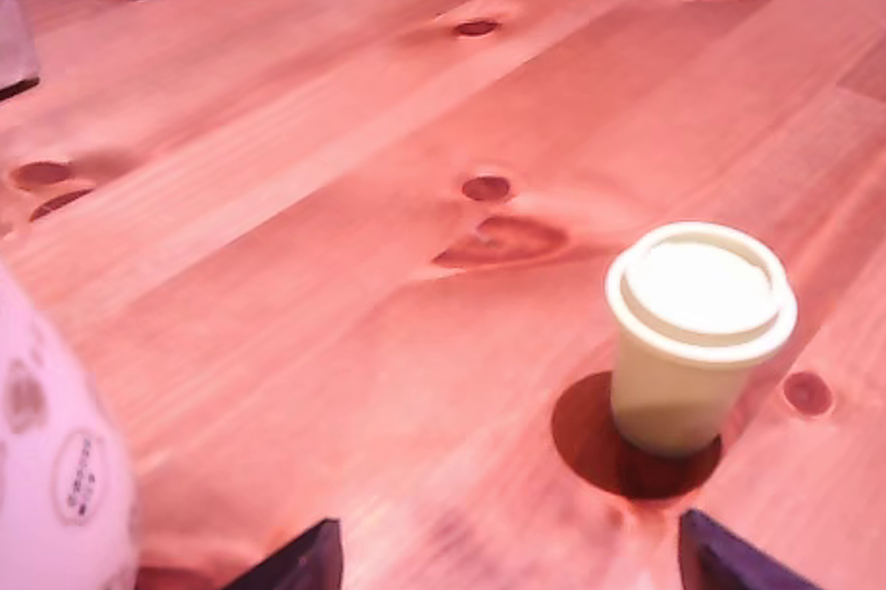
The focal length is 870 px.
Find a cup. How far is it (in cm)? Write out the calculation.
Position in the image: (700, 294)
Endpoints: (699, 221), (707, 443)
Size in the image = sqrt((707 - 699)**2 + (443 - 221)**2) = 222 px
Real size ~ 4.7 cm
Distance = focal length * real size / size in the image = 870 * 4.7 / 222 = 18.4 cm
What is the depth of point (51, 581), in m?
0.124
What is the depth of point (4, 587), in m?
0.116
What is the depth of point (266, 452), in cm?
18.8
